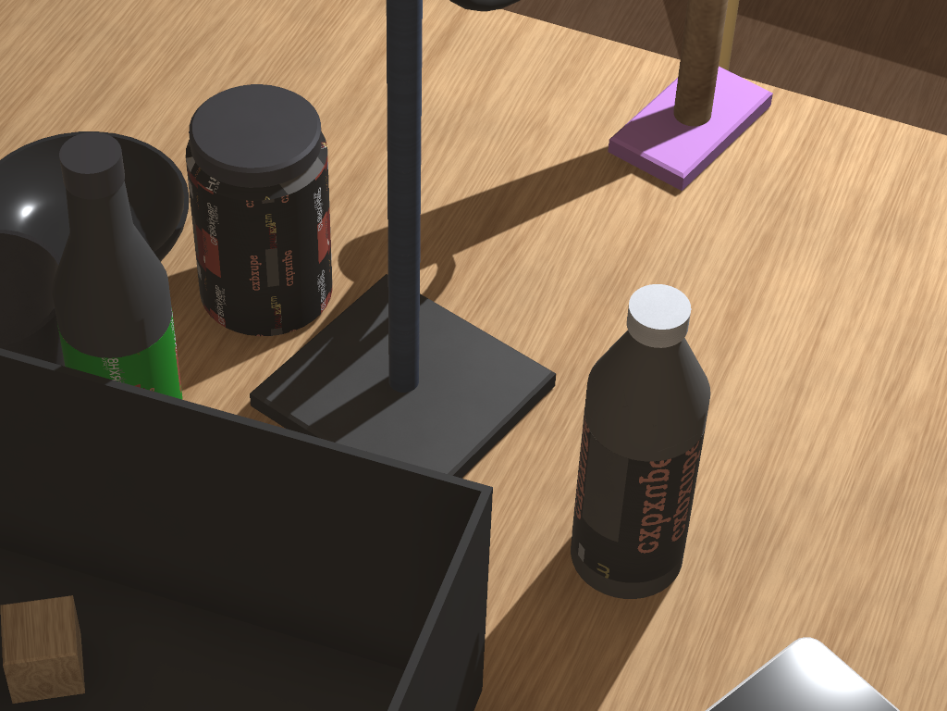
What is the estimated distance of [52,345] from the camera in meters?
1.12

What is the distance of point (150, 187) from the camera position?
130.6 centimetres

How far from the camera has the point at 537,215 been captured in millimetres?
1321

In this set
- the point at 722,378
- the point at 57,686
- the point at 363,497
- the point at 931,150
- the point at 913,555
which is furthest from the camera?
the point at 931,150

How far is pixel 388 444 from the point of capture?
117.3cm

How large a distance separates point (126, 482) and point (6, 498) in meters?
0.09

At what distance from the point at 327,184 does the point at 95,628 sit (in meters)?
0.28

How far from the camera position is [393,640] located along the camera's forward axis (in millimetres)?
1069

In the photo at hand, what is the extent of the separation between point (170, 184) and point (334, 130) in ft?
0.43

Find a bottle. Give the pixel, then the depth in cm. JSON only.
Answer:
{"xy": [640, 451], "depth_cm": 103.1}

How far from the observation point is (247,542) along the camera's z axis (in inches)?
41.30

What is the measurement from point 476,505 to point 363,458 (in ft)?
0.19

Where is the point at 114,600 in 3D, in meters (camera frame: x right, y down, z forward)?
(-0.192, 0.131, 1.111)

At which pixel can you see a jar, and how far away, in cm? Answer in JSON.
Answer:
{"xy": [260, 209], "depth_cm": 116.0}

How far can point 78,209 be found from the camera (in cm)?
102.2

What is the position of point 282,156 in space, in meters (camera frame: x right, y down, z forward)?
(-0.106, -0.110, 1.150)

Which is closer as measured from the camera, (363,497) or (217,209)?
(363,497)

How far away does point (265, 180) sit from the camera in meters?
1.15

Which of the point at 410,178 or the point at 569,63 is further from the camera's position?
the point at 569,63
